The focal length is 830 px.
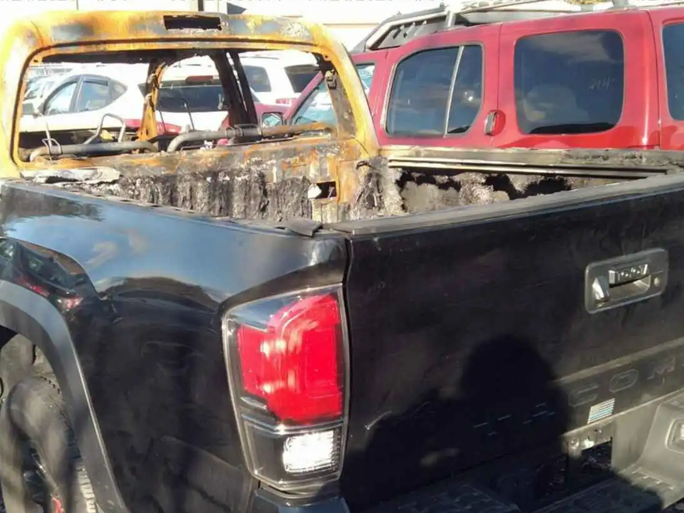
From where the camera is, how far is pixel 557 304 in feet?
7.00

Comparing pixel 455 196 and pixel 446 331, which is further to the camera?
pixel 455 196

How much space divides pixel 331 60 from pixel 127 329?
2.31 m

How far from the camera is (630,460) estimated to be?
2.51 m

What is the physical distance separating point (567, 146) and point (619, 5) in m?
1.43

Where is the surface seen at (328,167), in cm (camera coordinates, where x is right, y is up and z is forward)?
(-7, 41, 390)

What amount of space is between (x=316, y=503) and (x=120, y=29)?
2270mm

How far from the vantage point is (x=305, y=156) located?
151 inches

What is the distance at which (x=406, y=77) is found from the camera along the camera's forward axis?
6.70 m

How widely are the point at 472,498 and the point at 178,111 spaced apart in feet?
26.2

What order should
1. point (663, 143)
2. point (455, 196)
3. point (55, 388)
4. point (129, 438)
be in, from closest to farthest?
1. point (129, 438)
2. point (55, 388)
3. point (455, 196)
4. point (663, 143)

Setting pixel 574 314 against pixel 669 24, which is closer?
pixel 574 314

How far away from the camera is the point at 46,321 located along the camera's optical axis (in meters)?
2.36

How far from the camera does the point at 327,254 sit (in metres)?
1.71

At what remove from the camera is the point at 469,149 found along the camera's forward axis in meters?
3.73

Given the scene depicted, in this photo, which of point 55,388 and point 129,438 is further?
point 55,388

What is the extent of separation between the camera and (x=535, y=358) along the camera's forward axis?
2128 millimetres

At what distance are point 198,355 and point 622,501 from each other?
1.33 meters

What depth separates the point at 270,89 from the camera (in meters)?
12.7

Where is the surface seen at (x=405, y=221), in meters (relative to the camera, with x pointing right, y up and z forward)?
(0.14, 0.08, 1.87)

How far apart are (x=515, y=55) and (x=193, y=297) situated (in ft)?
14.3

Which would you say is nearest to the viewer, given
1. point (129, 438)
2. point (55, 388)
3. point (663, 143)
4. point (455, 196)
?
point (129, 438)

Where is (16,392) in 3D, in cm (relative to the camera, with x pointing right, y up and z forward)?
(-104, -43, 258)
